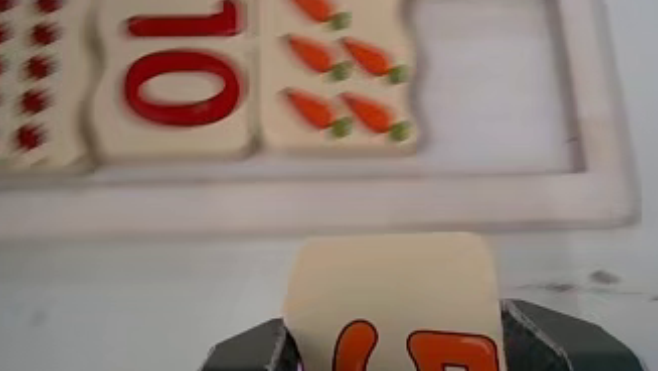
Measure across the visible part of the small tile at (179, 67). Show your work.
Real size ≈ 2.5 cm
Opposite edges: (106, 69), (251, 67)
Size in pixels = √((251 - 106)² + (69 - 67)²) = 145 px
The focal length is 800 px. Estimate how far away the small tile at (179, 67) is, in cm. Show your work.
Distance = focal length × real size / size in pixels = 800 × 2.5 / 145 = 13.8 cm
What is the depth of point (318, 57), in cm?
14.1
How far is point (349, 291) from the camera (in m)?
0.10
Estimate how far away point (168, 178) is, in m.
0.14
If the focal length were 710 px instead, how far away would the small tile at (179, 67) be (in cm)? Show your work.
Distance = focal length × real size / size in pixels = 710 × 2.5 / 145 = 12.2 cm
